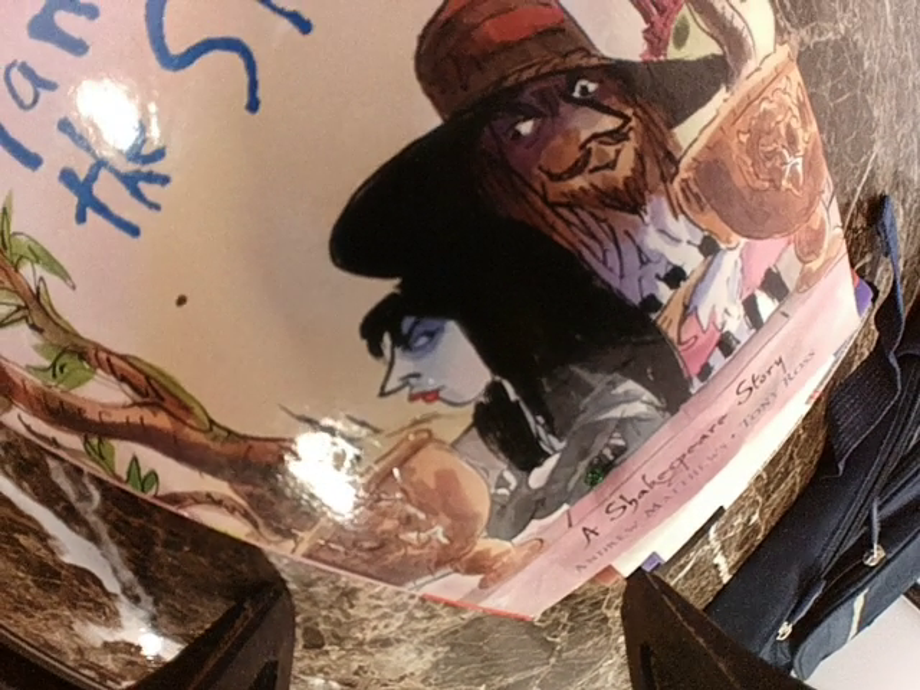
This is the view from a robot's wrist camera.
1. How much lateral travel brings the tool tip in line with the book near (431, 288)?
Left 0.005 metres.
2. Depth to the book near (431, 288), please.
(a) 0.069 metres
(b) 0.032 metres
(a) 0.069 metres
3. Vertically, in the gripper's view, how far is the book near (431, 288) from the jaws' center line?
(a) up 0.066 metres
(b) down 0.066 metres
(a) up 0.066 metres
